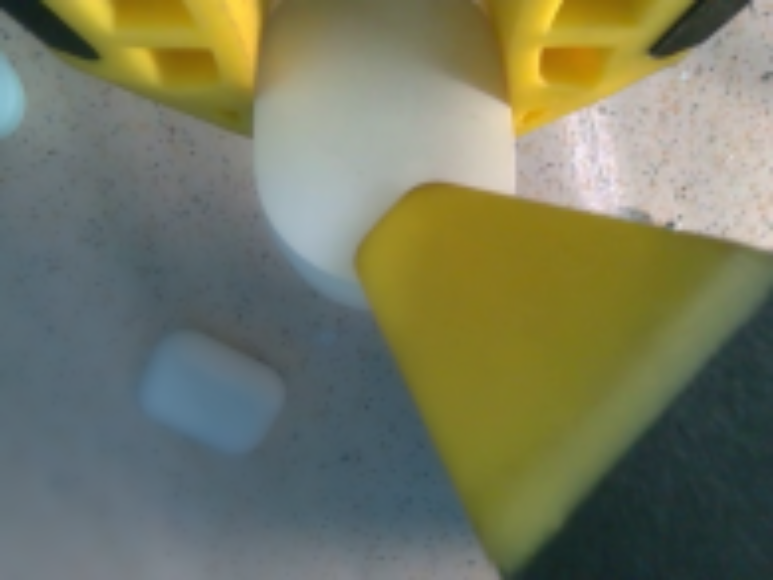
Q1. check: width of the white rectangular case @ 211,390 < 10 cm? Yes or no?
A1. yes

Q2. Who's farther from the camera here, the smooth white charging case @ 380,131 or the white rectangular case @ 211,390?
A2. the white rectangular case

